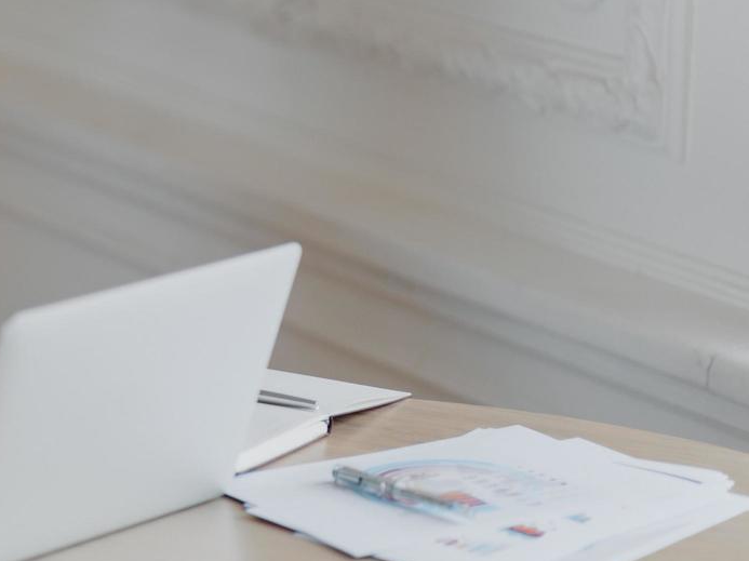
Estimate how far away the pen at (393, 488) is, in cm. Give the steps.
Edge pixels: (331, 472), (467, 508)
True size parallel to the image plane ≈ 10.2 cm
Apparent size = sqrt((467 - 331)^2 + (508 - 472)^2) = 141 px
Focal length ≈ 4280 px
Distance from the camera = focal length * true size / apparent size = 4280 * 10.2 / 141 = 309.6 cm
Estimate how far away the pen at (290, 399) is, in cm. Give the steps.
Edge pixels: (258, 396), (317, 405)
True size parallel to the image plane ≈ 4.6 cm
Apparent size = sqrt((317 - 258)^2 + (405 - 396)^2) = 60 px
Distance from the camera = focal length * true size / apparent size = 4280 * 4.6 / 60 = 328.1 cm
